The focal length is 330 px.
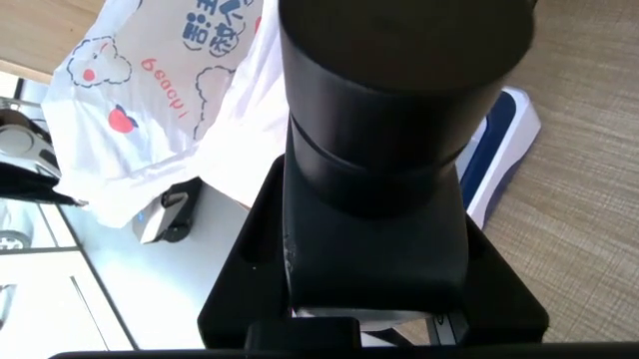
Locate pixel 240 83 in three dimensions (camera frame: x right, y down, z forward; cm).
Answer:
(-4.7, -5.6, 19.7)

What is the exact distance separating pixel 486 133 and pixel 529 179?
0.067 m

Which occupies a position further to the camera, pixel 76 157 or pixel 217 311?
pixel 76 157

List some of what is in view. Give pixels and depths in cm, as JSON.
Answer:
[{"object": "bag", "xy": [170, 90], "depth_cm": 37.7}, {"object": "scanner", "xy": [506, 138], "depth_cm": 17.3}]

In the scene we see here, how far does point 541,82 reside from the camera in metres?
0.221

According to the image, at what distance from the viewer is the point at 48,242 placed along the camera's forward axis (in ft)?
9.469

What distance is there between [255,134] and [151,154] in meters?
0.204

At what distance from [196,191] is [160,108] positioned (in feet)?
4.258

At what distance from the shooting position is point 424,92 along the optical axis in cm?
4.1

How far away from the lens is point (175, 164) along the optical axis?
0.760ft

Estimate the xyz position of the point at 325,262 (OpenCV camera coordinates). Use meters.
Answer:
(0.001, 0.018, 0.069)

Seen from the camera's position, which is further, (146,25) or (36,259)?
(36,259)

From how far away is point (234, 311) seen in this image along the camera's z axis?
0.233 ft

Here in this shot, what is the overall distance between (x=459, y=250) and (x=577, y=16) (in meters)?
0.233

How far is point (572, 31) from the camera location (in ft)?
0.705

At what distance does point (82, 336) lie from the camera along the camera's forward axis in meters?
2.427

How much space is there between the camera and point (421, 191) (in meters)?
0.066

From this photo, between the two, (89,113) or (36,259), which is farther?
(36,259)
